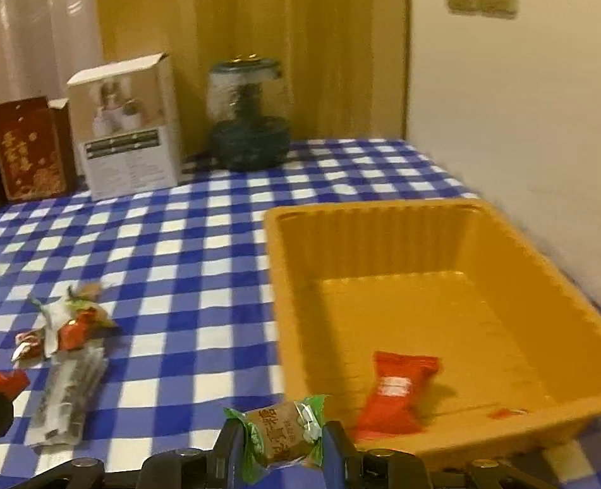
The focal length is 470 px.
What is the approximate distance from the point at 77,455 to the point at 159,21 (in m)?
0.645

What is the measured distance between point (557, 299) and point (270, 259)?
0.210 m

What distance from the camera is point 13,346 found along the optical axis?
1.176 ft

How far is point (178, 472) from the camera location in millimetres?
80

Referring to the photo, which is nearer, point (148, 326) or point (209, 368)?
point (209, 368)

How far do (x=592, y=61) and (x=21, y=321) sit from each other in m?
0.589

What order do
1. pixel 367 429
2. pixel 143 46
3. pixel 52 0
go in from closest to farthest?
1. pixel 367 429
2. pixel 143 46
3. pixel 52 0

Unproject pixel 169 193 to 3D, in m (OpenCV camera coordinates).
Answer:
(-0.179, -0.074, 0.637)

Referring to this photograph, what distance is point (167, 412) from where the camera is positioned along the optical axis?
11.53 inches

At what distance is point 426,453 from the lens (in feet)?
0.615

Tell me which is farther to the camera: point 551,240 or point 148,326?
point 551,240

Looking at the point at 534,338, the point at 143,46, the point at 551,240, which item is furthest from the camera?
the point at 143,46

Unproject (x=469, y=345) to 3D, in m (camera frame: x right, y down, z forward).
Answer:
(0.131, 0.074, 0.342)

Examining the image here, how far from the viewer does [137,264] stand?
1.548ft

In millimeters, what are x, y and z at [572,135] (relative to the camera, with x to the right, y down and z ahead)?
(266, -117, 404)

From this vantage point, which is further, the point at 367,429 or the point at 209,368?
the point at 209,368

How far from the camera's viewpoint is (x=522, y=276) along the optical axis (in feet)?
1.132

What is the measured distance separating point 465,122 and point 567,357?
0.419 m

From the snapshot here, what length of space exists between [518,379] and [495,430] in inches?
5.05

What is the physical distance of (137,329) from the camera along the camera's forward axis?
37.5 cm

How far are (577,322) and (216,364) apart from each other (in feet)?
0.848

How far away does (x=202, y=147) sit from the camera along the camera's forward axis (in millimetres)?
777

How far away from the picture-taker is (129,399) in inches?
11.95
